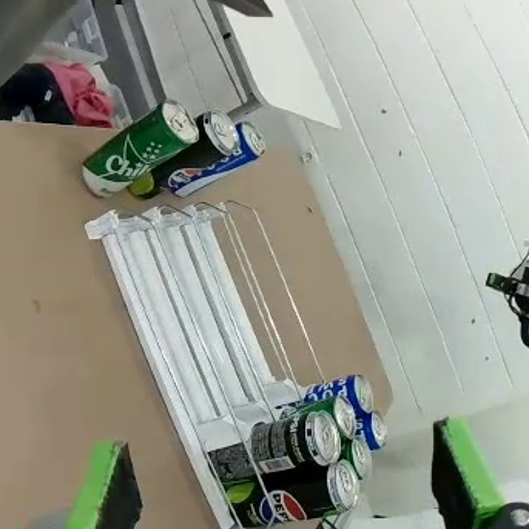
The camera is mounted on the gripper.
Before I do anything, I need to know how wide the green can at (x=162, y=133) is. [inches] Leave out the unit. 1.9
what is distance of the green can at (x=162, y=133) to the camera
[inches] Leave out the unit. 20.5
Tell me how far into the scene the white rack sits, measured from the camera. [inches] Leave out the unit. 25.6
